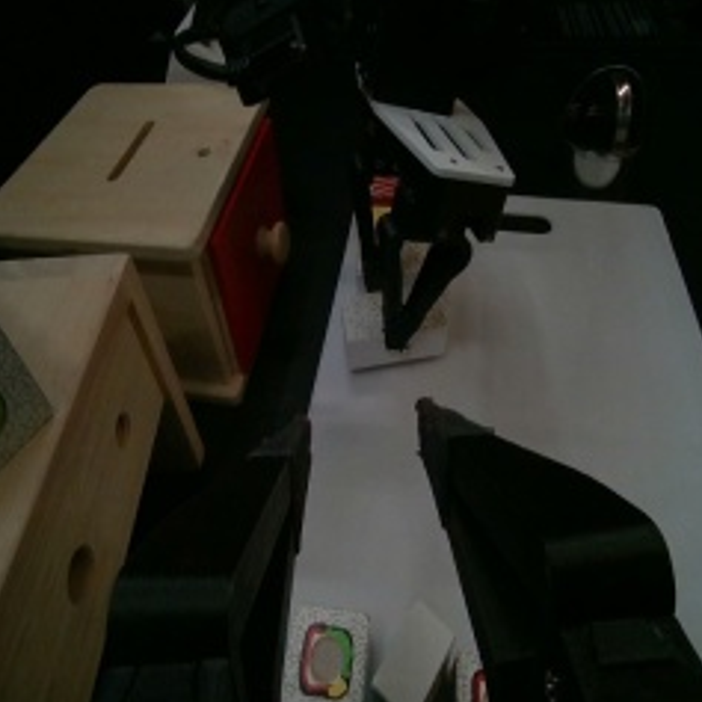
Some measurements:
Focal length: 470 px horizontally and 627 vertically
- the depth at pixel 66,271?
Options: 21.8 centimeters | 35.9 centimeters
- 21.8 centimeters
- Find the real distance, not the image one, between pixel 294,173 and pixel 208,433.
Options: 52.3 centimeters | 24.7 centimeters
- 24.7 centimeters
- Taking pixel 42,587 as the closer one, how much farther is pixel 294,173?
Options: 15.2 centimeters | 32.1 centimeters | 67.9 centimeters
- 32.1 centimeters
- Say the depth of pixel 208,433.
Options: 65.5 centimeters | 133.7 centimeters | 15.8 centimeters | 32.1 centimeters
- 32.1 centimeters
